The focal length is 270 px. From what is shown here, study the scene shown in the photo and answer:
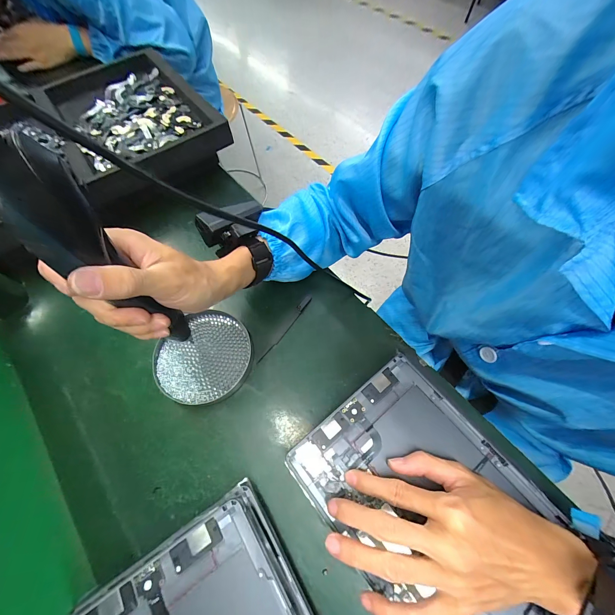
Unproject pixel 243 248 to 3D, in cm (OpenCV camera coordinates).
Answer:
(-6.8, -6.2, 29.2)

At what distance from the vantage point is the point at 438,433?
0.936 ft

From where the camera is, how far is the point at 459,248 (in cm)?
27.7

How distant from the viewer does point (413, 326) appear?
1.588ft

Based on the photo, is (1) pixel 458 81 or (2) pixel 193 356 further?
(2) pixel 193 356

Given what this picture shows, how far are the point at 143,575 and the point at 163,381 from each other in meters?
0.165

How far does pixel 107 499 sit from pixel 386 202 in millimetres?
425

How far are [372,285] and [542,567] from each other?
1.115 m

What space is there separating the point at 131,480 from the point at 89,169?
410 millimetres

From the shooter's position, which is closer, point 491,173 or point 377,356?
point 491,173

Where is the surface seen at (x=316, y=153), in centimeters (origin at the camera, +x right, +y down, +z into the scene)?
(5.8, -97.3, 173.2)

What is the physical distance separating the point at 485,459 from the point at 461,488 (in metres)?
0.058

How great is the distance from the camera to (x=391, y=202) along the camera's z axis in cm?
29.6

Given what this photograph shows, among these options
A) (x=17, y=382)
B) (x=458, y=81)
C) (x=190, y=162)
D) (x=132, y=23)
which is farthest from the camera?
(x=132, y=23)

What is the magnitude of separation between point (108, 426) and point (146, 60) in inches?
24.46

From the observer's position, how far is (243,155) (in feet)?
4.731

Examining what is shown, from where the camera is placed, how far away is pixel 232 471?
0.291 metres

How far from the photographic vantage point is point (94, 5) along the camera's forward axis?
519mm

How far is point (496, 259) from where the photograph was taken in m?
0.245

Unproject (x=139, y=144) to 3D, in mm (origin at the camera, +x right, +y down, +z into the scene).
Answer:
(-263, -255, 428)

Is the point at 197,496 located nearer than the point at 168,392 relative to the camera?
Yes

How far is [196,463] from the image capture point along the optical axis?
294 millimetres

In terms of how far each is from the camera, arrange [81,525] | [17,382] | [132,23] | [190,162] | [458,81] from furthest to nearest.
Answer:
[132,23], [190,162], [17,382], [81,525], [458,81]
